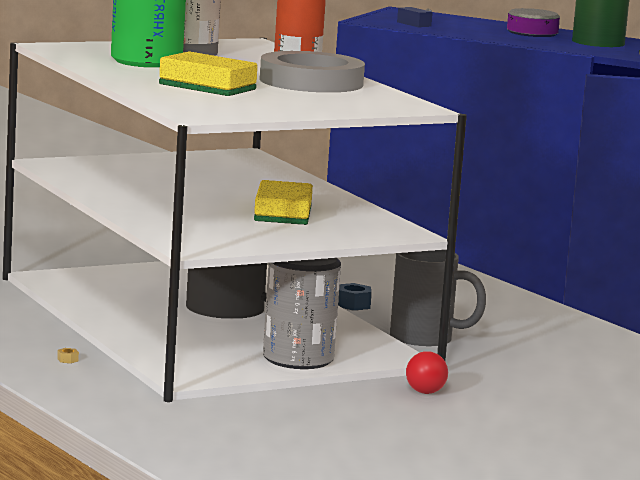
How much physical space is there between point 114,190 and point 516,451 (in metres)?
0.566

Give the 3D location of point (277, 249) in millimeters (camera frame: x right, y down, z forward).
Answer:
(-42, 9, 2173)

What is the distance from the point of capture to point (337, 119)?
84.67 inches

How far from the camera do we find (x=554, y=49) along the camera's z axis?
11.362ft

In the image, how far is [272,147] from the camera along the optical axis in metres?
6.085

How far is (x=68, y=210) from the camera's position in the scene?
2844 millimetres

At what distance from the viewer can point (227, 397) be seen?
216.0cm

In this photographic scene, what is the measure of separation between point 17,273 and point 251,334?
32.7 centimetres

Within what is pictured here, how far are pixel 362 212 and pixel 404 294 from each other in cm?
10.1

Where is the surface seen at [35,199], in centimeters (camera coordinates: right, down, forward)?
(-37.5, -5.3, 288.9)

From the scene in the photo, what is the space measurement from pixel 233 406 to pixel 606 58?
4.792ft

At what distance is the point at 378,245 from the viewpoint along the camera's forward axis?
221.5 cm

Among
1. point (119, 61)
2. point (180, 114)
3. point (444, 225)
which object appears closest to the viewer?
point (180, 114)

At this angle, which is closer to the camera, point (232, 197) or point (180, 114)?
point (180, 114)

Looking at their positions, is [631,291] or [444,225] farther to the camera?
[444,225]

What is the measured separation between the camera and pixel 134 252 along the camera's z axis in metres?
2.665

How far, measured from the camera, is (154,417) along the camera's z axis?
208.9cm

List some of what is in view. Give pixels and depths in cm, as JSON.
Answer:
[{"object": "sponge", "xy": [208, 73], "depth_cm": 223.3}]
